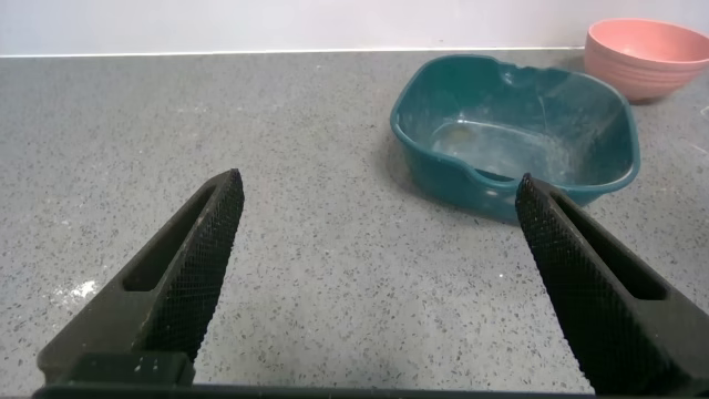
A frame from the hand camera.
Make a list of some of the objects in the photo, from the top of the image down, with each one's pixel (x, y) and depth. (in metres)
1. pink bowl: [644, 59], 0.425 m
2. teal plastic container: [469, 128], 0.430 m

